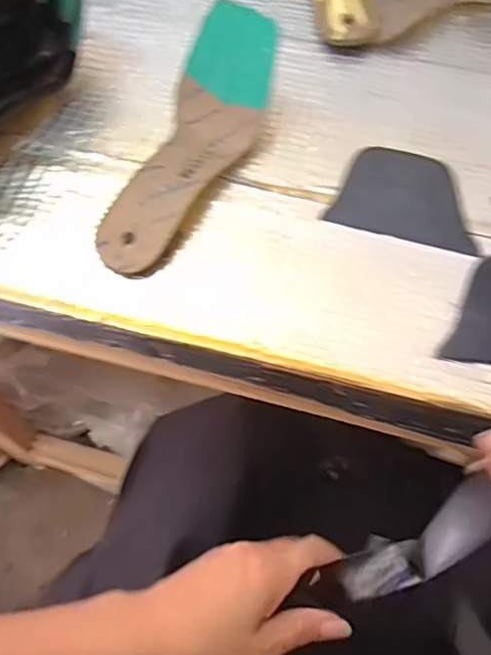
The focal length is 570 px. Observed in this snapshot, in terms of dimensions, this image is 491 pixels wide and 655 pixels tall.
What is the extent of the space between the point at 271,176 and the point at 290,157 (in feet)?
0.085

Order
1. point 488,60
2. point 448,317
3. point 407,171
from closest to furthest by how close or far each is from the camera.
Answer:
point 448,317 → point 407,171 → point 488,60

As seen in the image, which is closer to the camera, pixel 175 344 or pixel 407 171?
pixel 175 344

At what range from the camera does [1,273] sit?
42.6 centimetres

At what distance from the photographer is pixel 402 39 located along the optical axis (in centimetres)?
52.2

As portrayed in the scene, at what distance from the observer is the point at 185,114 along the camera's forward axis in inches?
18.59

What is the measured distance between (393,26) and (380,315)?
0.315 m

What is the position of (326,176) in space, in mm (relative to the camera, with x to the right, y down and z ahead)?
(65, -122, 460)

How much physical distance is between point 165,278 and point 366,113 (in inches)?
8.88

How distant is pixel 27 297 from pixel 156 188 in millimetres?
127

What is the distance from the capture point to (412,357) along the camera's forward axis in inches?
15.55

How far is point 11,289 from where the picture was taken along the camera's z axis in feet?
1.394

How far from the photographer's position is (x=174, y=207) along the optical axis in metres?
0.435

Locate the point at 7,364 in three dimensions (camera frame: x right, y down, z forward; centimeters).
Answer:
(-37.4, 5.8, 90.4)

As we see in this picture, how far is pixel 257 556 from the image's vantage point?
365 millimetres

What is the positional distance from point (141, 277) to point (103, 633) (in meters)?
0.232

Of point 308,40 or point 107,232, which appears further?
point 308,40

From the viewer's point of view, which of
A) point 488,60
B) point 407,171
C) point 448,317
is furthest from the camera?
point 488,60

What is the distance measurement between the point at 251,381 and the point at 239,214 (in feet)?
0.431

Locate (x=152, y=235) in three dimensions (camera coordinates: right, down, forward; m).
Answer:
(-0.070, -0.069, 0.428)

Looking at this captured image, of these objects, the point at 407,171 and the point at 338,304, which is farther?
the point at 407,171

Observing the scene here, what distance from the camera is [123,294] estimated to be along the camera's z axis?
419 millimetres

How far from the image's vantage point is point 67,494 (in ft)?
3.410
